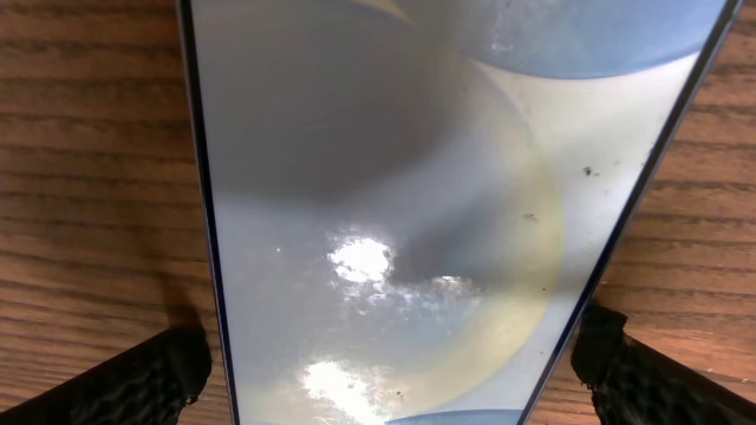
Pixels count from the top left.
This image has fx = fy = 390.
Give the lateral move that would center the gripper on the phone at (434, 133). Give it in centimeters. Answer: 1.0cm right
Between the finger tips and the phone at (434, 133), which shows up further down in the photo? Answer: the finger tips
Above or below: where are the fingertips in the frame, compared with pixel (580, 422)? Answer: above
